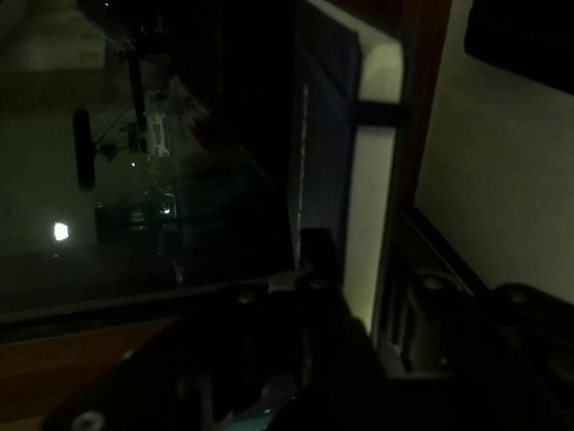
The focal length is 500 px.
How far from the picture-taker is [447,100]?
0.933ft

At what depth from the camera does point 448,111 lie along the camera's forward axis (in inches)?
11.25

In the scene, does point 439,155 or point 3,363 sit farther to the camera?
point 3,363

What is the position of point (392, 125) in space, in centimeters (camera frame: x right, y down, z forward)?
(2.5, -2.1, 12.0)

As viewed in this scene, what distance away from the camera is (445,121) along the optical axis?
288mm

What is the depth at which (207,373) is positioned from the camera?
99 mm

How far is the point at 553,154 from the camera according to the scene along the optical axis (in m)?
0.22

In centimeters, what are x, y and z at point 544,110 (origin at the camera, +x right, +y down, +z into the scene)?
(10.9, -4.4, 21.8)

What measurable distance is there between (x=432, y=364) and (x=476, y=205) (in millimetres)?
181

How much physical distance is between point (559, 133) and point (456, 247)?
0.10m

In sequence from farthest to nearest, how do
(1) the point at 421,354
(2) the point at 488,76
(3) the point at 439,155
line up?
(3) the point at 439,155 → (2) the point at 488,76 → (1) the point at 421,354

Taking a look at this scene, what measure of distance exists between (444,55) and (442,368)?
0.22m

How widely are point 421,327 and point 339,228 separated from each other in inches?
1.28

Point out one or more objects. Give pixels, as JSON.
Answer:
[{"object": "elastic band", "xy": [378, 114]}]

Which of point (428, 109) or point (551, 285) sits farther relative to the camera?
point (428, 109)

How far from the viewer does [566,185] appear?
0.695ft

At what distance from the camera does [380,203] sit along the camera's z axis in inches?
5.09

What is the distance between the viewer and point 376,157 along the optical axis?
0.12 m
